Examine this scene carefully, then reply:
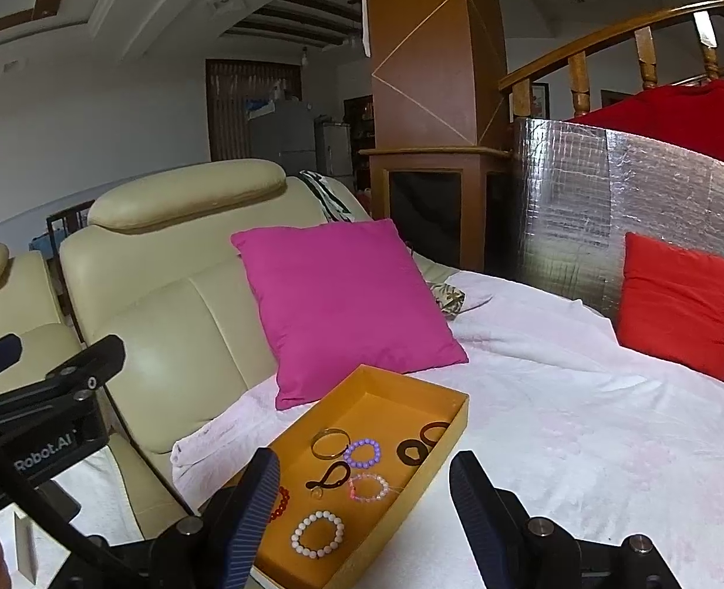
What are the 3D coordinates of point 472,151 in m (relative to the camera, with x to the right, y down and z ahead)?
(0.321, -0.435, 0.981)

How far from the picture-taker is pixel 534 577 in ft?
0.19

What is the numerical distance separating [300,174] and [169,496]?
3.217 ft

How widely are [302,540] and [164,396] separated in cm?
37.1

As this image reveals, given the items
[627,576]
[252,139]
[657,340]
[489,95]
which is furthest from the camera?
[252,139]

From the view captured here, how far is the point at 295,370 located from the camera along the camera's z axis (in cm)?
61.0

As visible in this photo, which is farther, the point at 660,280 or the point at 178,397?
the point at 660,280

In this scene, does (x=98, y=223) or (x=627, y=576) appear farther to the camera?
(x=98, y=223)

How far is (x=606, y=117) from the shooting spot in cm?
85.1

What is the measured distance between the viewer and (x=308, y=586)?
29.7 cm

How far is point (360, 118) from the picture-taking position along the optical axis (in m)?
5.25

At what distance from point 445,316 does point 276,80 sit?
5038 millimetres

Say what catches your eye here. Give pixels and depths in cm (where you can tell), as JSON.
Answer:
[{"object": "black hair tie", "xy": [326, 477]}, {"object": "orange tray", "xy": [385, 392], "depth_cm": 60.0}, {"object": "silver foil board", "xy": [649, 193], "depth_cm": 83.4}, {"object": "red bracelet", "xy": [282, 502]}, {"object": "red cushion", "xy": [674, 304]}, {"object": "pink cushion", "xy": [344, 304], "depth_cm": 66.3}]

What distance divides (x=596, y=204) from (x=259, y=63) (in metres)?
4.90

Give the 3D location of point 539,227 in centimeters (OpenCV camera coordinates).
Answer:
(61.0, -25.3, 114.0)

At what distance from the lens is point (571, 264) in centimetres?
109.7

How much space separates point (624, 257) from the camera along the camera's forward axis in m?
0.95

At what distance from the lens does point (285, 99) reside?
4.12m
